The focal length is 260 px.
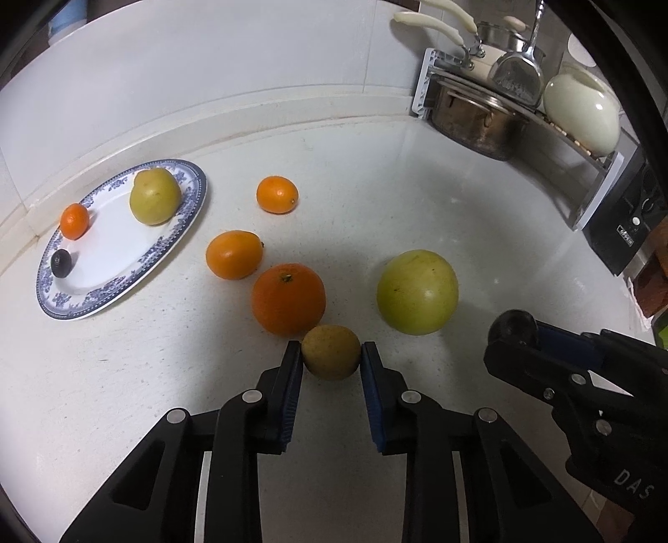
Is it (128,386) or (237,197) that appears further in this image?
(237,197)

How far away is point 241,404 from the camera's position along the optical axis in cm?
7.5

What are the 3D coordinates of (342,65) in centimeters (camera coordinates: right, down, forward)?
(1.9, -35.4, 30.6)

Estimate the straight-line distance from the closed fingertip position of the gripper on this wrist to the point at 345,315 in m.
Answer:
0.031

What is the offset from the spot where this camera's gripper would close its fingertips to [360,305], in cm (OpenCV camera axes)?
(1.9, -2.1, 3.1)

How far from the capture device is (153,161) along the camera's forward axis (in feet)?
0.776

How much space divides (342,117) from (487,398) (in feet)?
1.447

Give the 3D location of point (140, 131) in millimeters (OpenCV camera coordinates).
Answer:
(-246, -196, 217)

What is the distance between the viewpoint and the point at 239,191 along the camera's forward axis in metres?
0.224

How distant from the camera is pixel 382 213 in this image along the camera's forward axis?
0.721ft

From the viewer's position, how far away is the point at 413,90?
16.10 inches

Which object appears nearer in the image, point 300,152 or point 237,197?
point 237,197

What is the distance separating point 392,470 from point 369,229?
6.80 inches

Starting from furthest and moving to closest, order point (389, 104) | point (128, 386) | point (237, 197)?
point (389, 104) > point (237, 197) > point (128, 386)

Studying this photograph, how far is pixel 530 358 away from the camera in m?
0.080

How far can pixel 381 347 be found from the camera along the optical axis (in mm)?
145

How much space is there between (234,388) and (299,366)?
0.147 feet

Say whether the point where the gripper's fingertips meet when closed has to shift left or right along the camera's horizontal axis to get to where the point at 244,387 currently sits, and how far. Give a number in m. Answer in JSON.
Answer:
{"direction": "left", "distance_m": 0.046}

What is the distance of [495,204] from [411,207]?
5.35 inches

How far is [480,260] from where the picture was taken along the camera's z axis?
0.199 meters

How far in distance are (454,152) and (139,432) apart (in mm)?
499

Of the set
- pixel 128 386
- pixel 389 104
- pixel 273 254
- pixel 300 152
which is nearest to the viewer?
pixel 128 386

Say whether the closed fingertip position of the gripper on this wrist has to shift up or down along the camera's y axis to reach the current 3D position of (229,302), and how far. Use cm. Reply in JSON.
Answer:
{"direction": "up", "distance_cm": 2.3}

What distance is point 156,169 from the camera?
0.164 meters

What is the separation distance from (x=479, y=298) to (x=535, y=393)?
11.2 cm

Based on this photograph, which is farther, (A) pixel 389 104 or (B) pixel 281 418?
(A) pixel 389 104

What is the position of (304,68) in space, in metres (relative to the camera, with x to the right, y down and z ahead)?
(-0.039, -0.322, 0.282)
